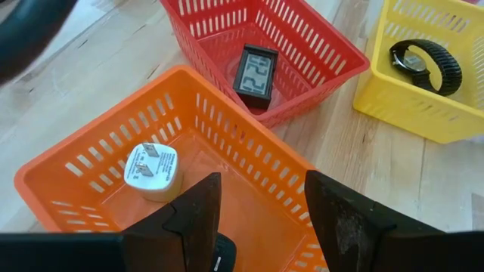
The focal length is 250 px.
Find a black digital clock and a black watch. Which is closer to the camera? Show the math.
Black digital clock: pixel (255, 75), depth ≈ 22.7 cm
Black watch: pixel (425, 65), depth ≈ 25.8 cm
Comparison: 22.7 < 25.8
Answer: black digital clock
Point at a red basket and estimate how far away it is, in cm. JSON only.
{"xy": [318, 45], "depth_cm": 21.7}
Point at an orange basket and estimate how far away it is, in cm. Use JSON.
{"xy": [91, 162], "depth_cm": 14.7}
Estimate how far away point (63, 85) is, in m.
0.22
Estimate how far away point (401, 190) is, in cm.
20.3
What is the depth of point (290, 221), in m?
0.18
